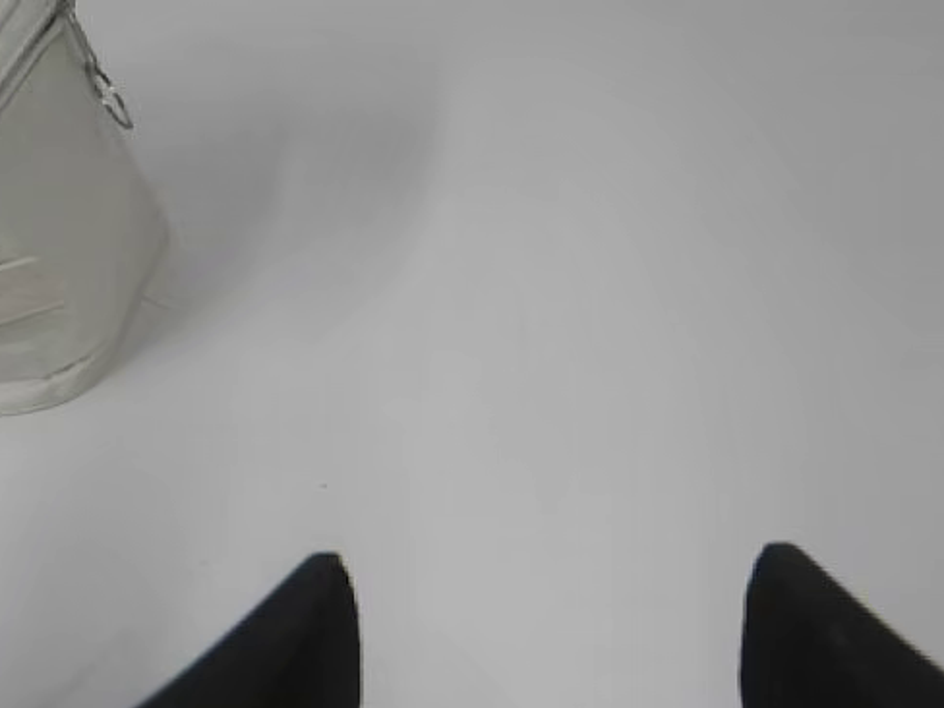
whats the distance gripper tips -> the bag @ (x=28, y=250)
around 32.2 cm
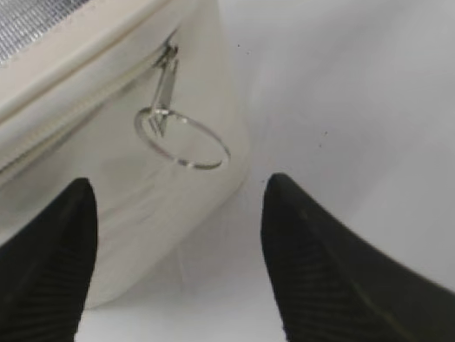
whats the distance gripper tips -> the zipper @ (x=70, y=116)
around 4.1 cm
